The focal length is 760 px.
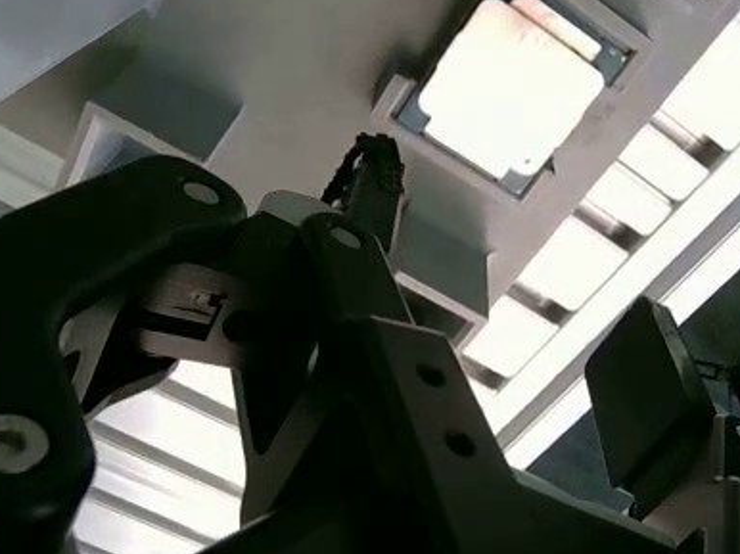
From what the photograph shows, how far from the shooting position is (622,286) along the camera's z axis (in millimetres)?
273

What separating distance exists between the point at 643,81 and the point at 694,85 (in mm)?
20

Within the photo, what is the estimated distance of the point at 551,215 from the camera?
0.831 feet

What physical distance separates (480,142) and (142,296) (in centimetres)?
14.4

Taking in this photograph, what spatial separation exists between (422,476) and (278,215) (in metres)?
0.061

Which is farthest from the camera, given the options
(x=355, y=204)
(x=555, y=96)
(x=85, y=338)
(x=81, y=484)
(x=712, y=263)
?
(x=712, y=263)

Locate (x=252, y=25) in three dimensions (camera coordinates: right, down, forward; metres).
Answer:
(-0.034, -0.074, 0.231)

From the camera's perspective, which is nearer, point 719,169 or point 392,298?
point 392,298

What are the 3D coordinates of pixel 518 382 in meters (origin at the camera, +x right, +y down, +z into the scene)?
(0.060, 0.043, 0.301)

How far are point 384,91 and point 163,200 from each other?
0.128 meters

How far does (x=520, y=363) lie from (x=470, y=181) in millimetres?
92

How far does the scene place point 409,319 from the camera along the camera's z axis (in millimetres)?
106

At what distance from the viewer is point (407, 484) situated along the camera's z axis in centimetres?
7.8

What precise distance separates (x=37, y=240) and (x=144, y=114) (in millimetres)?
132

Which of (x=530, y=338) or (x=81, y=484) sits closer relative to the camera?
(x=81, y=484)

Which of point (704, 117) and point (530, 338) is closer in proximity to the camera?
point (704, 117)

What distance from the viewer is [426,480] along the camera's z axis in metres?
0.076

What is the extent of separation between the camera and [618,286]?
27.3 centimetres

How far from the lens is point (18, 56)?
0.155m

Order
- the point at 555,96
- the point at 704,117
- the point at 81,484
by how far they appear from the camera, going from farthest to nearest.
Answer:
the point at 704,117, the point at 555,96, the point at 81,484

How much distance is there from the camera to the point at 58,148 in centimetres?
26.2

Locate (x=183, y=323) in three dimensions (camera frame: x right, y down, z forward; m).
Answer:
(-0.025, 0.006, 0.108)

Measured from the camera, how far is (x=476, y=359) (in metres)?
0.297
